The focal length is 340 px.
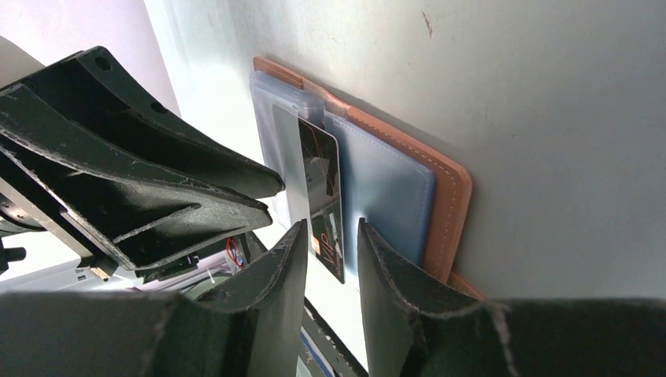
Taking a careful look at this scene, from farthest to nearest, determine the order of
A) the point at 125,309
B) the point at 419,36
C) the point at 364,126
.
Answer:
1. the point at 364,126
2. the point at 419,36
3. the point at 125,309

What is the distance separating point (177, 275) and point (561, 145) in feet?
1.695

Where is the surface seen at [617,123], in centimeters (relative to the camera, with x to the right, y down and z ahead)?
(5.2, -1.2, 6.1)

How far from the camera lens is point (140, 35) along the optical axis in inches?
26.67

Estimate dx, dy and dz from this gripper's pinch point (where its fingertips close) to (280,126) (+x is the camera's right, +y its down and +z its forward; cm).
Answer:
(-2.6, -4.8, 2.1)

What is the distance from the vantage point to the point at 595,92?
2.46 inches

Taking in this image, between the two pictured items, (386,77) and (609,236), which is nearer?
(609,236)

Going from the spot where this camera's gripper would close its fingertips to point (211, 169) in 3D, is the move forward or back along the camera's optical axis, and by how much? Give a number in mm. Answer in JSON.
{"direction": "forward", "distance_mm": 43}

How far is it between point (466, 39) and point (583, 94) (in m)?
0.030

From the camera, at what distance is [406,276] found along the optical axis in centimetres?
8.6

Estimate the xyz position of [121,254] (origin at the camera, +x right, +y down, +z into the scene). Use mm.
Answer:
(-112, 34, 175)

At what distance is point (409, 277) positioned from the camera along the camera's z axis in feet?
0.280

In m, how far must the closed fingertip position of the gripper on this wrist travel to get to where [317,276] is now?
0.115

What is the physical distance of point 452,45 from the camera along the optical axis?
0.282ft

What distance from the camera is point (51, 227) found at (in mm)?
166

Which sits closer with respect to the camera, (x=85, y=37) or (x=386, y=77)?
(x=386, y=77)

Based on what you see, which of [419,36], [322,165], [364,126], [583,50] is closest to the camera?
[583,50]

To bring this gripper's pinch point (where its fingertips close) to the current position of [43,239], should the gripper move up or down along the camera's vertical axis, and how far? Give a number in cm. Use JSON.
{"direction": "down", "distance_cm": 5.0}

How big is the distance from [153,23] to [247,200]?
0.651 meters

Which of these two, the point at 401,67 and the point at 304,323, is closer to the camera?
the point at 401,67

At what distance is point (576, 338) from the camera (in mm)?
31

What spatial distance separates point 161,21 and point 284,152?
0.492 m

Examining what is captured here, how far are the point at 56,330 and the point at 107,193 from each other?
16.5cm

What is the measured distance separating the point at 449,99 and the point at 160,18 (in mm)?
584

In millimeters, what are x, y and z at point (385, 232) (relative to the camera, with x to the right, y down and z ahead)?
(19, 17, 131)

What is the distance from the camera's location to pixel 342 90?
0.455ft

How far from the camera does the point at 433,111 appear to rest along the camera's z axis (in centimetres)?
9.9
